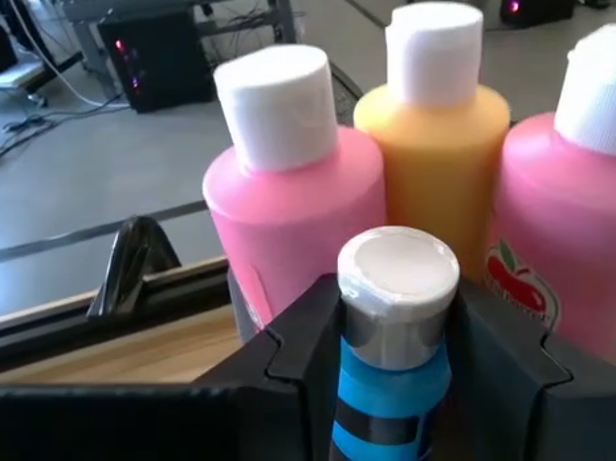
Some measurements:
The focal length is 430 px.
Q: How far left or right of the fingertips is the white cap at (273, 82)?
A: 2.7 cm left
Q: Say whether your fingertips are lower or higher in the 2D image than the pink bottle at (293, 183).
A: Lower
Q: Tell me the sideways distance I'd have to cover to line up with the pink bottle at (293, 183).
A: 2.4 cm left
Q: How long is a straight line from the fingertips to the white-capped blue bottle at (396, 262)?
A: 2.0 cm
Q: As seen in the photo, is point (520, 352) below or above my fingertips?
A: Below
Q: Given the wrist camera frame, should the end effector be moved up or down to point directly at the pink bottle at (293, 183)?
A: Up
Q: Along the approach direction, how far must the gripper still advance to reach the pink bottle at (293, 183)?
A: 0.6 cm
